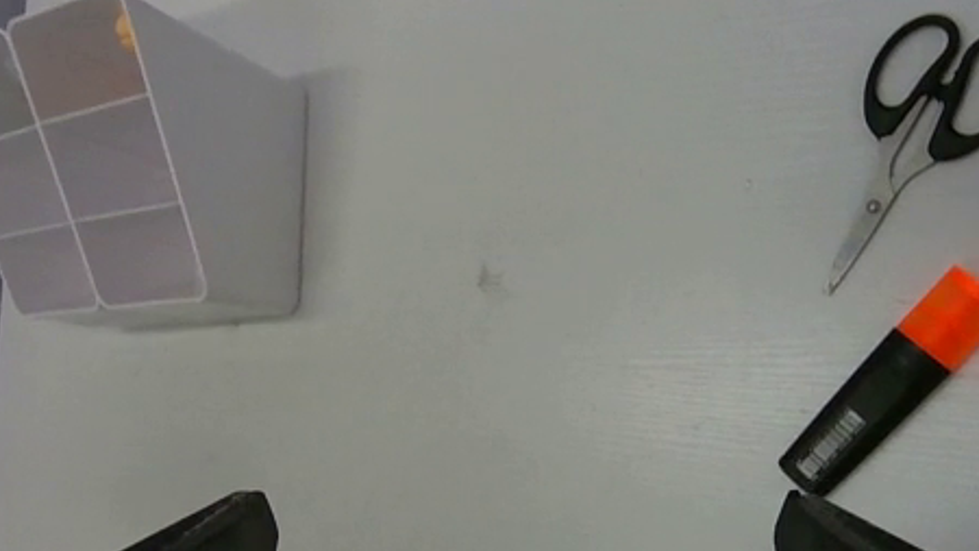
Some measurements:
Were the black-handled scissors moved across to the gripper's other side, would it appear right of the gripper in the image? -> no
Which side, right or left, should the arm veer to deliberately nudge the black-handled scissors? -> right
